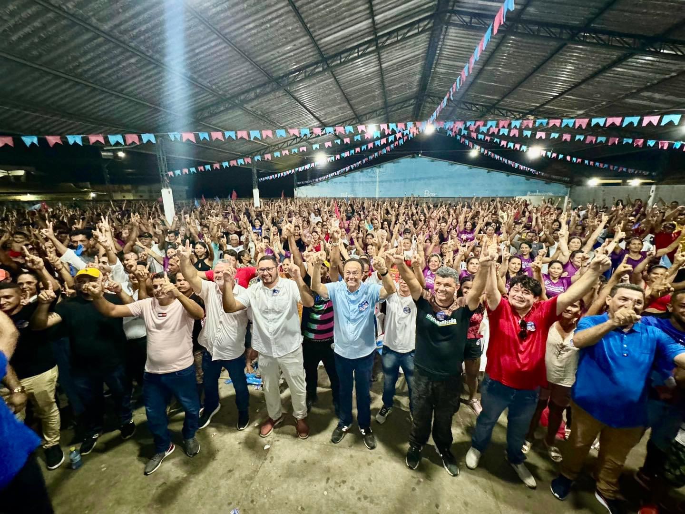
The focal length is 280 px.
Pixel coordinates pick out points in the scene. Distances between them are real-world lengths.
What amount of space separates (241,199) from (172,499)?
22.4m

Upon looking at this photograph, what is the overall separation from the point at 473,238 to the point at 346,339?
4.89m

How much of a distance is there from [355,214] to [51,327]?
10.1 metres

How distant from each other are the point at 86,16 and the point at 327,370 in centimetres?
661

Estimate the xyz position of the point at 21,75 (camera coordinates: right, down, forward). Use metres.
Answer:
(-6.47, -3.64, 5.67)

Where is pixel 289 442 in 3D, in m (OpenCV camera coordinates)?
(-0.56, 1.97, 2.99)

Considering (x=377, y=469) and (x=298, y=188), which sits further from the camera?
(x=298, y=188)

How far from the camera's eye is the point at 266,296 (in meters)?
2.83

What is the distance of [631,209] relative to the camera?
331 inches

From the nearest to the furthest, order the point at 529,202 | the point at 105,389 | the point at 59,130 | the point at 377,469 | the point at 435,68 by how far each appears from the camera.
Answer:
the point at 377,469 → the point at 105,389 → the point at 59,130 → the point at 435,68 → the point at 529,202

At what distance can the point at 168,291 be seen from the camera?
246 centimetres

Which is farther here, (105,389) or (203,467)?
(105,389)

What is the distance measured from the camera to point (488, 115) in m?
13.8

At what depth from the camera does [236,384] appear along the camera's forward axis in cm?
309

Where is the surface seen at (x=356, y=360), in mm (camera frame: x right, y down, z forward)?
(136, 1030, 2814)

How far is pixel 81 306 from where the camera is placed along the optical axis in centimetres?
268

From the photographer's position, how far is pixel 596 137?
31.2 ft

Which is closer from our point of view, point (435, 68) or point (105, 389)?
point (105, 389)

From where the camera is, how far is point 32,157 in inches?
512

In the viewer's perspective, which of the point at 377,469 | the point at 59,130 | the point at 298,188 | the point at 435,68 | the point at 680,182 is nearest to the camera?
the point at 377,469

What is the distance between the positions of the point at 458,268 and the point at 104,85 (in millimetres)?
8716

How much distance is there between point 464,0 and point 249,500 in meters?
10.0

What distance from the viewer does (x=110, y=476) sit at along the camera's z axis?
103 inches
